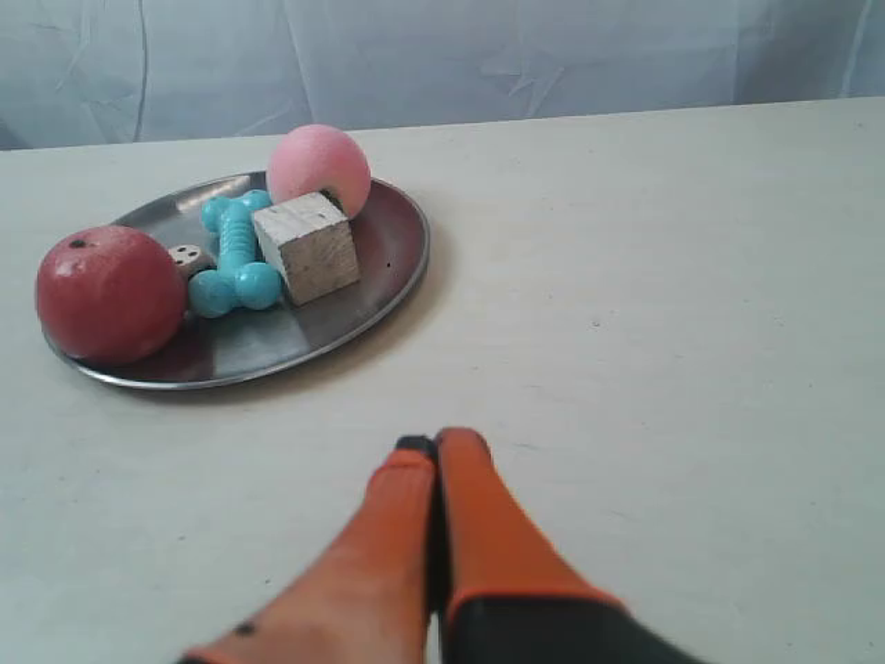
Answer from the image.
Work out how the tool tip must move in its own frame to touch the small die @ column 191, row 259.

6.3 inches left / 2.3 inches down / 13.0 inches forward

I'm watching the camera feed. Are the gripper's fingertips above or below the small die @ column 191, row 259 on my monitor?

Below

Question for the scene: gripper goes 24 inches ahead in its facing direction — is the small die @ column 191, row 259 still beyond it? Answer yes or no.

No

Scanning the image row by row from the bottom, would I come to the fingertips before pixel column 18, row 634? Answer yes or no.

No

